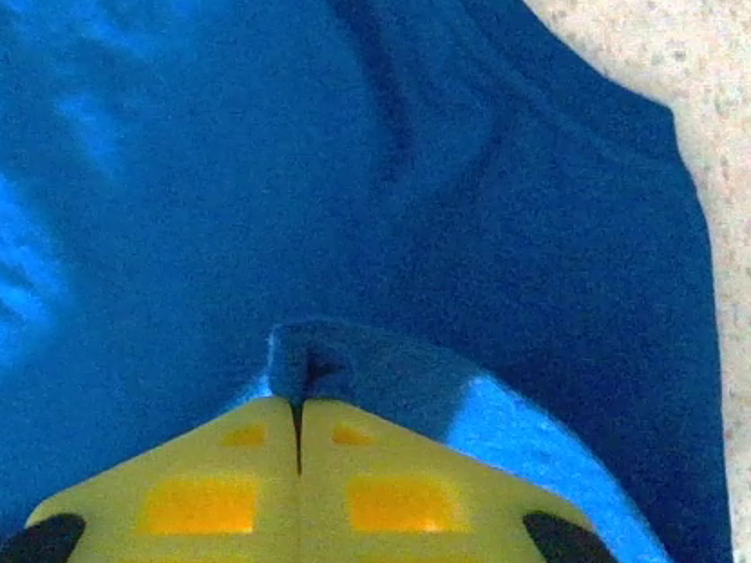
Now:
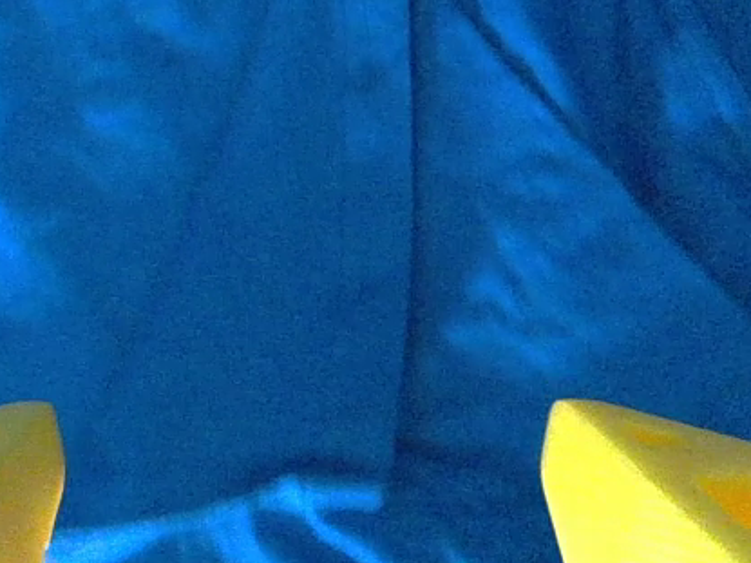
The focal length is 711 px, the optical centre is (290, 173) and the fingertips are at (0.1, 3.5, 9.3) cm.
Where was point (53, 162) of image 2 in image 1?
[35, 147]
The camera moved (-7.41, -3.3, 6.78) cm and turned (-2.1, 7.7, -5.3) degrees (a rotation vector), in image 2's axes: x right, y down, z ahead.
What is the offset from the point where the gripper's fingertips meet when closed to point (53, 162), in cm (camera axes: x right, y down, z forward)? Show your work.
Match in image 1: (35, 147)
Lens distortion: small
Without the rotation = (35, 147) rotated by (2.1, -7.7, 5.3) degrees = (-75, 89)
Parallax in x = -75 - 53 = -128 px
Pixels from centre = -75 - 290 = -365 px
Depth = (focal length · move right - pixels from centre · move ahead) / parallax = (711 · (-7.41) - (-365) · 6.78) / (-128) = (-5268.51 - (-2474.7)) / (-128) = -2793.81 / (-128) = 21.8 cm
Right of the camera = (x - centre x) · depth / focal length = (53 - 290) · 21.8 / 711 = -7.3 cm
Down from the camera = (y - centre y) · depth / focal length = (162 - 173) · 21.8 / 711 = -0.3 cm
From the fingertips = (right, down, depth) - fingertips = (-7.3, -0.3, 21.8) - (0.1, 3.5, 9.3) = (-7.4, -3.8, 12.5) cm
Is that point where the fingertips would close? no
